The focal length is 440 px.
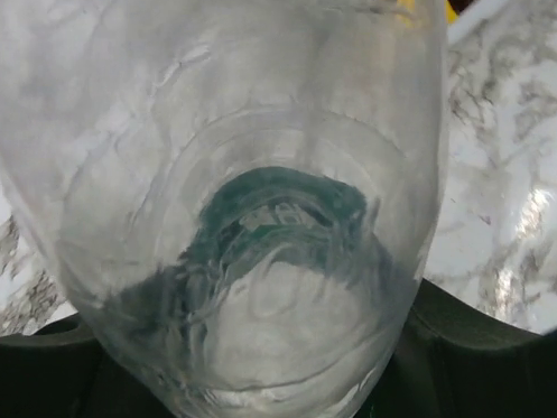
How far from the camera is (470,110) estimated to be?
0.39m

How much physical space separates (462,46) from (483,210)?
0.17 meters

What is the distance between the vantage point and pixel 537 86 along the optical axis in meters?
0.39

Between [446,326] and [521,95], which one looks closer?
[446,326]

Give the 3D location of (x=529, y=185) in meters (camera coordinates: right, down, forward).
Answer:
(0.216, -0.020, 0.361)

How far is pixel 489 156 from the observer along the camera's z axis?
1.226 feet

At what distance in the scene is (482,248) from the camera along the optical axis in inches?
13.78

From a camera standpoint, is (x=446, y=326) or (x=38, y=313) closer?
(x=446, y=326)

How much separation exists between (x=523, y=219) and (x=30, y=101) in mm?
437

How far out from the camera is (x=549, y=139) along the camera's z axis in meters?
0.37

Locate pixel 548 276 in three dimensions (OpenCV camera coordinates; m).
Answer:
(0.216, 0.054, 0.337)

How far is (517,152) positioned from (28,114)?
1.418 ft

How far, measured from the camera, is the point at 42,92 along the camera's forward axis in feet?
1.28

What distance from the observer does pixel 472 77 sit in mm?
399

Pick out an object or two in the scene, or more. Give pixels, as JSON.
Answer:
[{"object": "clear bottle", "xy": [229, 140]}]

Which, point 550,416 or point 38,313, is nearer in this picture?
point 550,416

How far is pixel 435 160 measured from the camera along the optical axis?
0.37m

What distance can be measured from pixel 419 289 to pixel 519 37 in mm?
415
